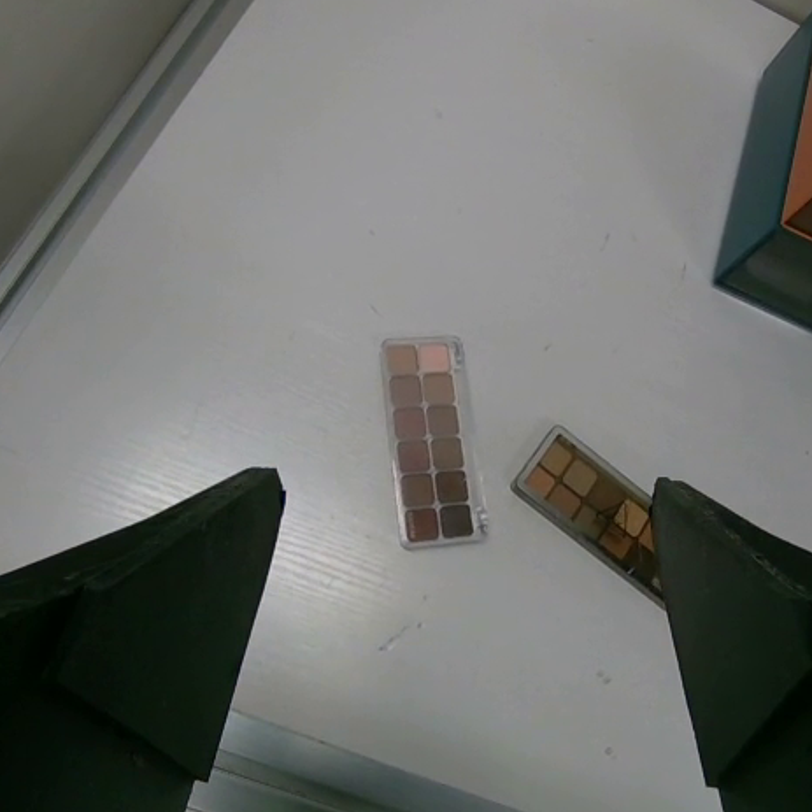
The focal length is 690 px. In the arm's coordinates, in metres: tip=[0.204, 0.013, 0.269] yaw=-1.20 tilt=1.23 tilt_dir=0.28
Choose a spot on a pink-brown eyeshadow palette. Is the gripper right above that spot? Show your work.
Pink-brown eyeshadow palette: at (441, 507)
Going straight down, the gripper lands at: (358, 592)
Offset right in the picture ≈ 0.045 m
Offset up in the picture ≈ 0.050 m
Picture right, in the arm's axes = (cos(yaw), sin(yaw)) = (cos(-1.20), sin(-1.20)) = (0.362, -0.932)
Picture up, in the arm's axes = (-sin(yaw), cos(yaw)) = (0.932, 0.362)
Move = offset right × picture right + offset up × picture up = 0.045 × (0.362, -0.932) + 0.050 × (0.932, 0.362) = (0.063, -0.024) m
Goal = tip + move = (0.204, 0.013) + (0.063, -0.024) = (0.267, -0.011) m
Distance to move = √(0.063² + (-0.024)²) = 0.067 m
Lined up (within 0.02 m)? 0.067 ≥ 0.02, so no
